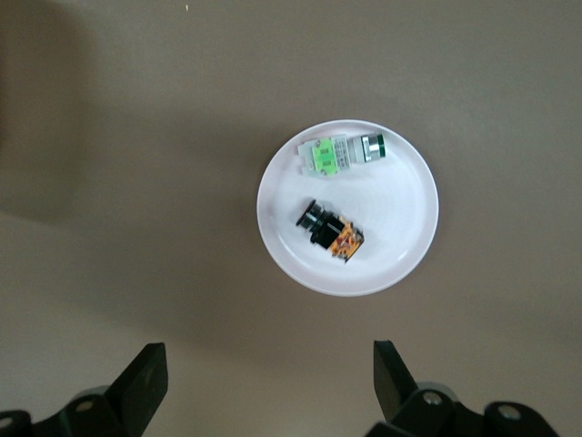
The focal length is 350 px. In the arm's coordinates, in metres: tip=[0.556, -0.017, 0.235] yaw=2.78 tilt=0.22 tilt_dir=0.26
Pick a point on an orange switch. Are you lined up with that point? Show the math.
Orange switch: at (329, 232)
Spot straight below the gripper: (315, 230)
Gap right in the picture ~ 0.015 m
Gap up in the picture ~ -0.001 m
Picture right, in the arm's axes = (cos(yaw), sin(yaw)) = (cos(2.78), sin(2.78)) = (-0.935, 0.354)
Picture up, in the arm's axes = (-sin(yaw), cos(yaw)) = (-0.354, -0.935)
Move = gap right * picture right + gap up * picture up = 0.015 * (-0.935, 0.354) + (-0.001) * (-0.354, -0.935) = (-0.014, 0.006) m
Target = tip + move = (0.556, -0.017) + (-0.014, 0.006) = (0.542, -0.011) m
Length of the move = sqrt((-0.014)**2 + 0.006**2) = 0.015 m
Lined up (within 0.02 m)? 0.015 < 0.02, so yes
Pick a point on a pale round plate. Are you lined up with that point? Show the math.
Pale round plate: at (402, 211)
Spot straight below the gripper: (315, 230)
Gap right in the picture ~ 0.087 m
Gap up in the picture ~ 0.018 m
Picture right, in the arm's axes = (cos(yaw), sin(yaw)) = (cos(2.78), sin(2.78)) = (-0.935, 0.354)
Picture up, in the arm's axes = (-sin(yaw), cos(yaw)) = (-0.354, -0.935)
Move = gap right * picture right + gap up * picture up = 0.087 * (-0.935, 0.354) + 0.018 * (-0.354, -0.935) = (-0.088, 0.014) m
Target = tip + move = (0.556, -0.017) + (-0.088, 0.014) = (0.468, -0.003) m
Length of the move = sqrt((-0.088)**2 + 0.014**2) = 0.089 m
Lined up (within 0.02 m)? 0.089 >= 0.02, so no
